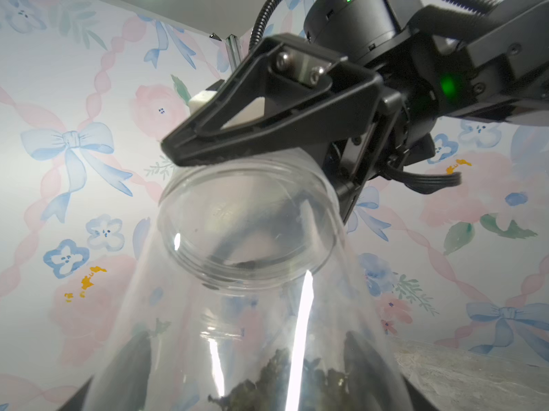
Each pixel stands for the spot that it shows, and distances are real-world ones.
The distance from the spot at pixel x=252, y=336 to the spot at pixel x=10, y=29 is 608 mm.
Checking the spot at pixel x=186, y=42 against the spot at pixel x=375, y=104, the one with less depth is the spot at pixel x=375, y=104.
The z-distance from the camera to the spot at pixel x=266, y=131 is 79 mm.
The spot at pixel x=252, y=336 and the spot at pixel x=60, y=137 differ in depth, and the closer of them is the spot at pixel x=252, y=336.
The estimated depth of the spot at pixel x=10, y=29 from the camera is 353 mm.
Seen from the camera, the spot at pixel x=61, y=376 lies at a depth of 346 mm.
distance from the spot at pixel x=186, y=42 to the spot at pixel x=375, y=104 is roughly 745 mm
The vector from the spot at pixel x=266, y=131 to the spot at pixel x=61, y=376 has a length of 529 mm.
